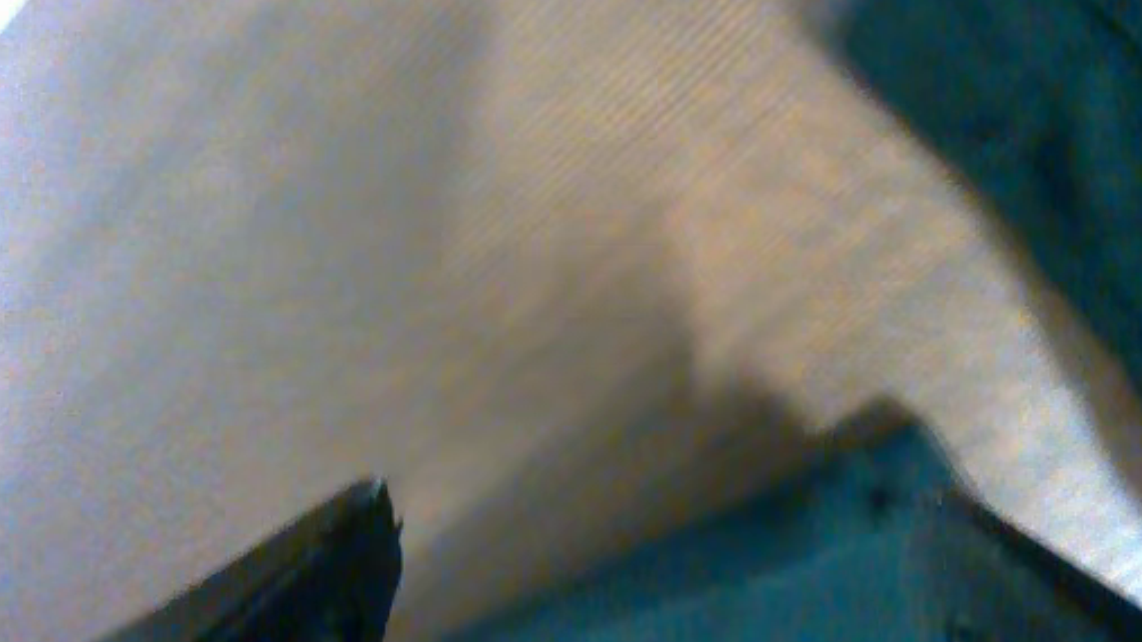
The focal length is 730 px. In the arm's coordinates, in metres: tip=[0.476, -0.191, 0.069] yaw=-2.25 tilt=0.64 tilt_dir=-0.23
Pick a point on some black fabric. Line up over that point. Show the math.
Black fabric: pixel (1111, 30)
Spot straight below the gripper: (756, 448)
Gap right in the image ≈ 0.072 m
Gap up in the image ≈ 0.081 m
Image right, in the arm's axes = (cos(yaw), sin(yaw)) = (cos(-2.25), sin(-2.25)) = (-0.628, -0.778)
Image up, in the arm's axes = (-sin(yaw), cos(yaw)) = (0.778, -0.628)
Move = gap right × image right + gap up × image up = 0.072 × (-0.628, -0.778) + 0.081 × (0.778, -0.628) = (0.018, -0.107) m
Target = tip + move = (0.476, -0.191) + (0.018, -0.107) = (0.494, -0.298) m
Distance to move = √(0.018² + (-0.107)²) = 0.109 m
Already lined up (within 0.02 m)? 0.109 ≥ 0.02, so no
